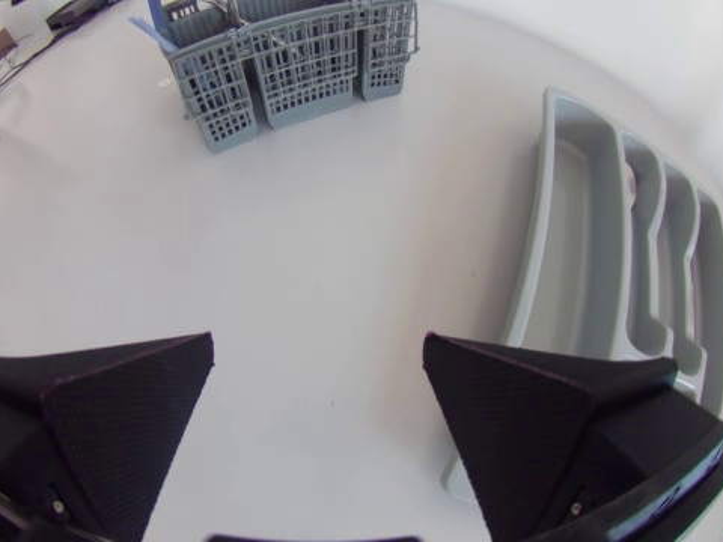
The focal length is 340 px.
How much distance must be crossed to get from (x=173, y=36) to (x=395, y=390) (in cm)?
36.0

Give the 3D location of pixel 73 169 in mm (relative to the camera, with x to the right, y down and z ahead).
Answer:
(-338, -118, 285)

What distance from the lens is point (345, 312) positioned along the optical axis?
23.6 cm

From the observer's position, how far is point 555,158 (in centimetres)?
30.3

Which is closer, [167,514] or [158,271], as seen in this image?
[167,514]

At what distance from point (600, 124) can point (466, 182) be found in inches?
7.09

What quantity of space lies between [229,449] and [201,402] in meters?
0.038

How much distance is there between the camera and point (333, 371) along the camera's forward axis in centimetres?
22.0

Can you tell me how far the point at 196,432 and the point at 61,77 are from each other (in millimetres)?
695

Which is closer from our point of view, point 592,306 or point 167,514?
point 167,514

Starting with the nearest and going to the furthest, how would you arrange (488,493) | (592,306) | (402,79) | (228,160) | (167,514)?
(488,493) < (167,514) < (592,306) < (228,160) < (402,79)

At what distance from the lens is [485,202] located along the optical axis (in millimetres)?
278

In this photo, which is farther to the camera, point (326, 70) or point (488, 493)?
point (326, 70)

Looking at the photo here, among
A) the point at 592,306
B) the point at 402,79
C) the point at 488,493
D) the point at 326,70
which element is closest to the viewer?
the point at 488,493

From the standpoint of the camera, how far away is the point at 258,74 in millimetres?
237

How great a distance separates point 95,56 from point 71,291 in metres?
0.516

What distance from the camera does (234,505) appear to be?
0.178 m

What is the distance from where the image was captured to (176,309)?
230mm

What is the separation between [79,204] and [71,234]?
0.126 ft

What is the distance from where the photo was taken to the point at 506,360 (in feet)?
0.221

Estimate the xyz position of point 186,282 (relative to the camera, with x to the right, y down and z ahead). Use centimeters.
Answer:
(-13.4, 1.0, 23.9)

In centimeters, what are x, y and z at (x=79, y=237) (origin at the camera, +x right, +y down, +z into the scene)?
(-27.4, -3.0, 25.0)

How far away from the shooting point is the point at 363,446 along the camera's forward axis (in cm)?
20.1
